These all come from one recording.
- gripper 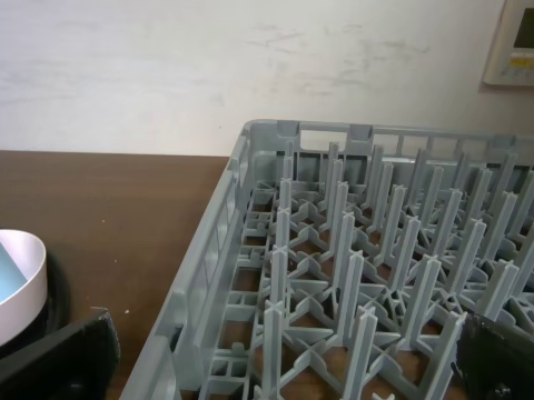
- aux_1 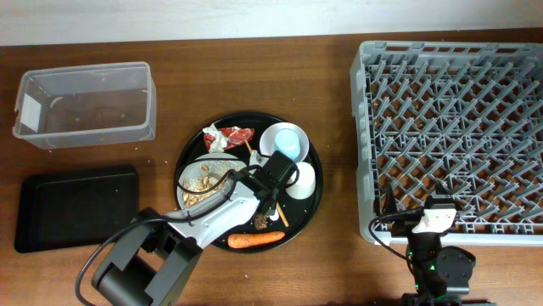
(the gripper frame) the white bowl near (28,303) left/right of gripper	Left
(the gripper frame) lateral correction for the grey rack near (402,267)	Right
